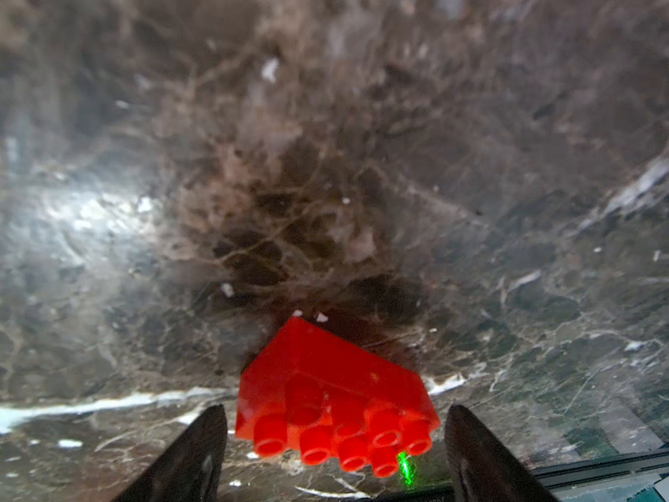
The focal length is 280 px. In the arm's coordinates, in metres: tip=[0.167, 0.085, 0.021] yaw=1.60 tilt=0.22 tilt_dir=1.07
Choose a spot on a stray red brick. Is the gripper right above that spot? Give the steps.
Stray red brick: pixel (326, 382)
Going straight down, the gripper lands at: (335, 418)
Offset right in the image: about -0.003 m
Offset up in the image: about 0.023 m
Image right, in the arm's axes = (cos(yaw), sin(yaw)) = (cos(1.60), sin(1.60)) = (-0.029, 1.000)
Image up, in the arm's axes = (-sin(yaw), cos(yaw)) = (-1.000, -0.029)
Move = offset right * image right + offset up * image up = -0.003 * (-0.029, 1.000) + 0.023 * (-1.000, -0.029) = (-0.023, -0.004) m
New position = tip + move = (0.167, 0.085) + (-0.023, -0.004) = (0.144, 0.081) m
Distance to move = sqrt((-0.023)^2 + (-0.004)^2) = 0.023 m
Lined up (within 0.02 m)? 0.023 >= 0.02, so no
